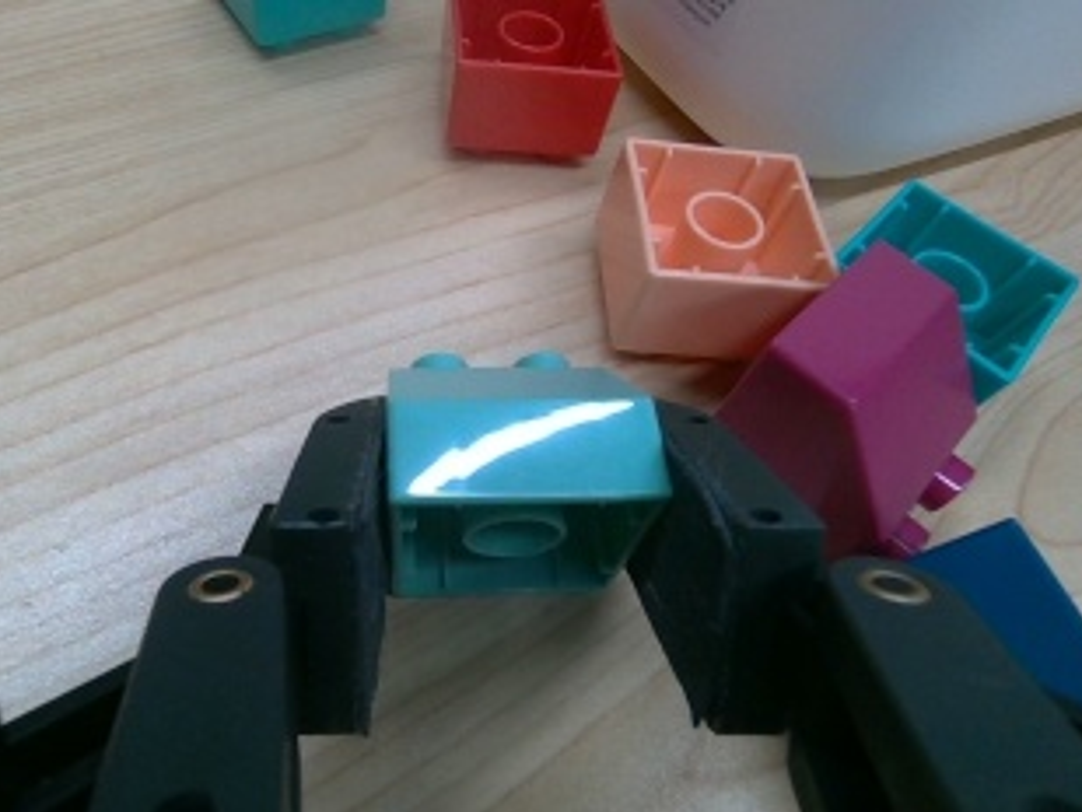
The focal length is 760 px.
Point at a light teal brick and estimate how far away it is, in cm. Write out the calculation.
Pixel: (526, 463)
Edges: (386, 480), (666, 473)
Apparent span = √((666 - 386)² + (480 - 473)²) = 280 px
Real span ≈ 3.0 cm
Depth = focal length × real span / apparent span = 760 × 3.0 / 280 = 8.1 cm
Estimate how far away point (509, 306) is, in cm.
13.9
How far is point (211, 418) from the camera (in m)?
0.12
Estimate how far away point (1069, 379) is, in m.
0.14
